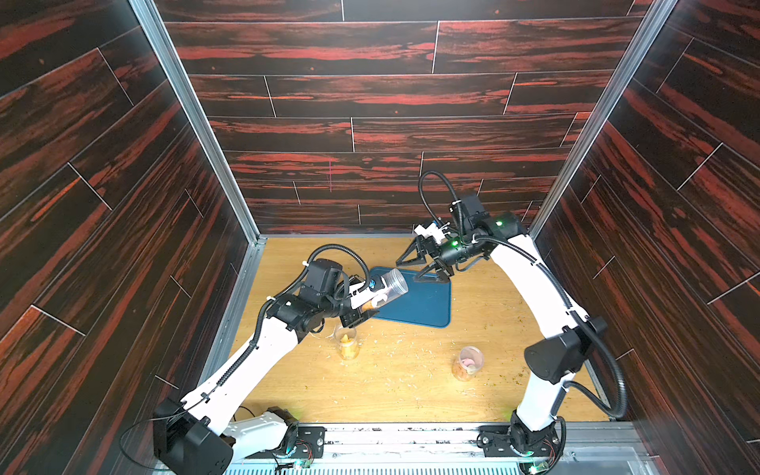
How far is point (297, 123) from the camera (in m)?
0.878
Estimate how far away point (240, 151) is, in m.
0.967
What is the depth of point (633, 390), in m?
0.770
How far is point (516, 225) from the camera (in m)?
0.545
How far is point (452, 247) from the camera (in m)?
0.638
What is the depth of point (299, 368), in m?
0.881
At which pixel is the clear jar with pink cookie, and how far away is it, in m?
(470, 363), 0.837 m
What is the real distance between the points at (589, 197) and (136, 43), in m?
1.318
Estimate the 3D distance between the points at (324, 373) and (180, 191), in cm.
66.5
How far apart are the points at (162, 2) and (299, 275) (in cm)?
74.0
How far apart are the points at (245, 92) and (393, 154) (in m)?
0.460
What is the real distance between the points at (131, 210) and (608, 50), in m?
1.229
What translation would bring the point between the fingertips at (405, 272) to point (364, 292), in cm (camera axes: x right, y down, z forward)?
-9.8, 4.1, -8.5
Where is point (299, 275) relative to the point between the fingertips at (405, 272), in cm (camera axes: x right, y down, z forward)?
-22.6, 0.2, -12.8
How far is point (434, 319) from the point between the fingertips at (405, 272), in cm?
32.8
